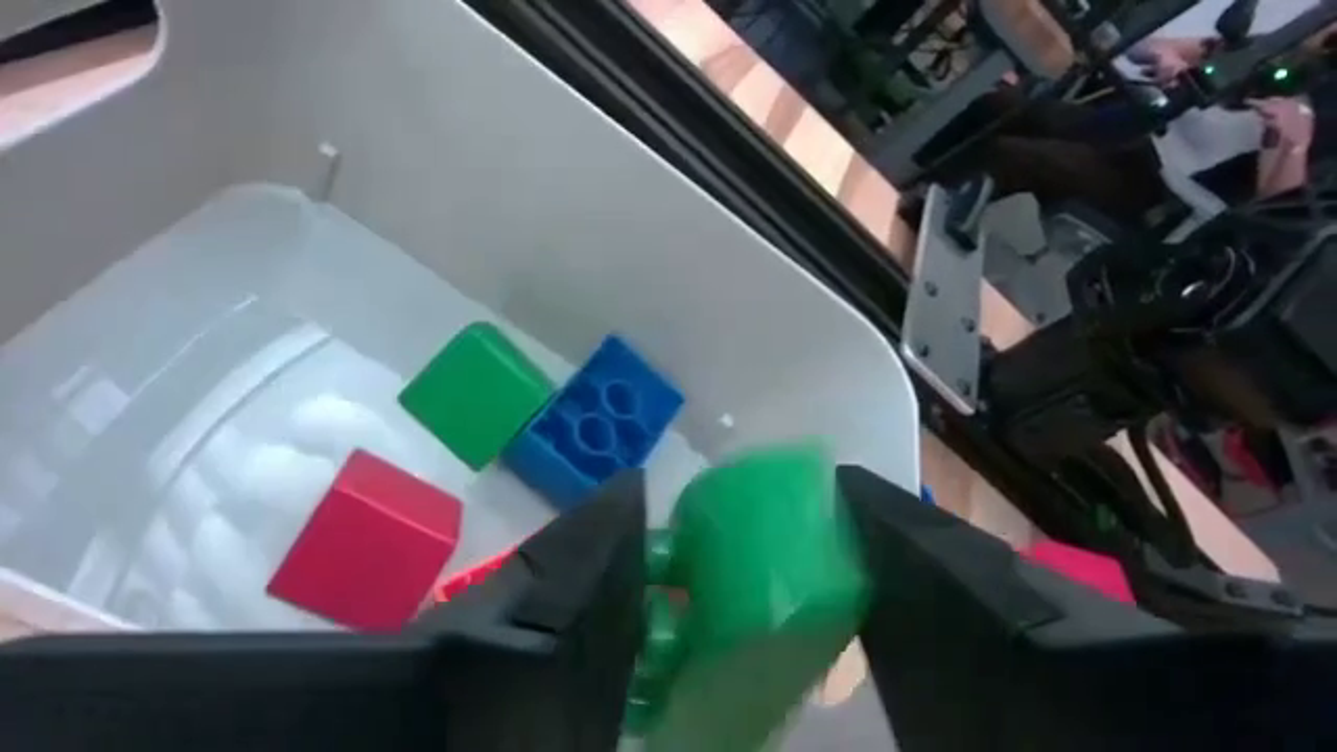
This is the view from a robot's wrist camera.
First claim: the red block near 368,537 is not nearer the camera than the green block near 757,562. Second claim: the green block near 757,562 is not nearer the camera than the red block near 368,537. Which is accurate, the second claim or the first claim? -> the first claim
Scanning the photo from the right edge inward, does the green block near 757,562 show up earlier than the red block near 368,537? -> yes
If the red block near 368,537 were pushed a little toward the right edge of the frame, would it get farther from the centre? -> no
